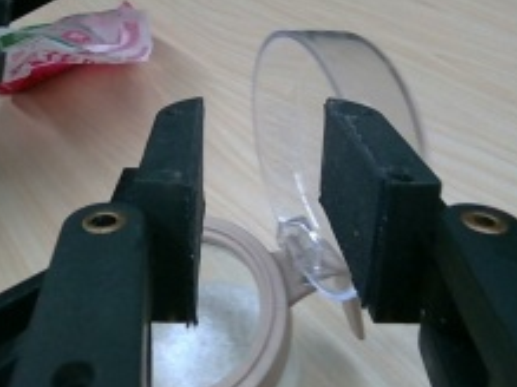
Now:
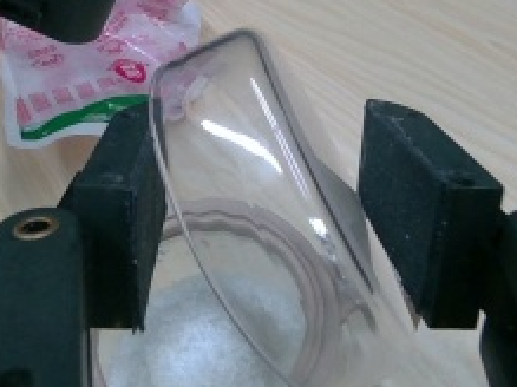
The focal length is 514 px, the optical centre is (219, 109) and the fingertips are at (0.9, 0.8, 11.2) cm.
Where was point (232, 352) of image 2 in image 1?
[213, 340]
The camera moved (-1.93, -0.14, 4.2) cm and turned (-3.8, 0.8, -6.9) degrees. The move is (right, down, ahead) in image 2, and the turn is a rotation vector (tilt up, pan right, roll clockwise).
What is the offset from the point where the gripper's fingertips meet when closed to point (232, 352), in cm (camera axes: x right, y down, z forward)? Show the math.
Match in image 1: (213, 340)
Lens distortion: small
Corrected for the turn = (213, 340) rotated by (3.8, -0.8, 6.9) degrees = (181, 298)
Shift in y = 298 - 352 = -54 px
Pixels from centre = 298 - 109 = 189 px
Depth = (focal length · move down - pixels from centre · move ahead) / shift = (514 · (-0.14) - 189 · 4.2) / (-54) = (-71.96 - 793.8) / (-54) = -865.76 / (-54) = 16.0 cm
Right of the camera = (x - centre x) · depth / focal length = (232 - 219) · 16.0 / 514 = 0.4 cm
Down from the camera = (y - centre y) · depth / focal length = (352 - 109) · 16.0 / 514 = 7.6 cm
From the fingertips = (right, down, depth) - fingertips = (0.4, 7.6, 16.0) - (0.9, 0.8, 11.2) = (-0.5, 6.8, 4.8) cm
Would closing now pinch that exact spot? no
